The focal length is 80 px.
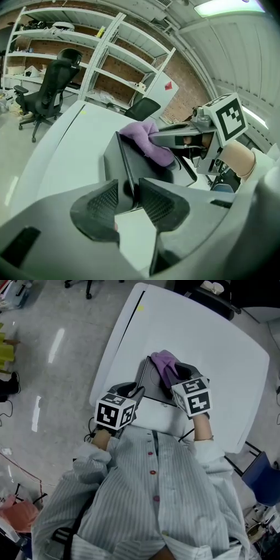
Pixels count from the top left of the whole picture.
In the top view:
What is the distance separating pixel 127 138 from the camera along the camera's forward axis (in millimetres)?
184

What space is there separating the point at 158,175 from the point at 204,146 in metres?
0.11

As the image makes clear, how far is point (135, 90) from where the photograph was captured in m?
1.85

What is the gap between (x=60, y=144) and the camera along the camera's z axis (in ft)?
0.48

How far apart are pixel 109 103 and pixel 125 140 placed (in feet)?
3.83

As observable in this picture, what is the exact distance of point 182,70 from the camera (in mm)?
1848

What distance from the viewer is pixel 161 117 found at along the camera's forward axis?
2474 mm

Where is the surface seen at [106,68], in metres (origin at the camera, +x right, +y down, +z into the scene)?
(-0.655, -1.541, 1.333)

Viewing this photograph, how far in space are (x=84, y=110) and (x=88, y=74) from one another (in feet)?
3.71

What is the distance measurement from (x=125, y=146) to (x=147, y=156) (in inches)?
2.03

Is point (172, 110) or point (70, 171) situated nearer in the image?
point (70, 171)

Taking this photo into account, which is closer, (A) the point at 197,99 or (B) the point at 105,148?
(B) the point at 105,148

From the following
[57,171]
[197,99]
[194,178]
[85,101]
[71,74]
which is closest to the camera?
[57,171]

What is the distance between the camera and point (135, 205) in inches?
3.79

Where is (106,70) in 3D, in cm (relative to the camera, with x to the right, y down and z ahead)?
(-67.3, -150.4, 135.9)

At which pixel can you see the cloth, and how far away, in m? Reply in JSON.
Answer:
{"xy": [144, 141], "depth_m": 0.180}

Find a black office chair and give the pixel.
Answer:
[48,90]

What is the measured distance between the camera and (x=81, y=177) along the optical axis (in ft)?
0.44

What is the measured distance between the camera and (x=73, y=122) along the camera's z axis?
22.1cm
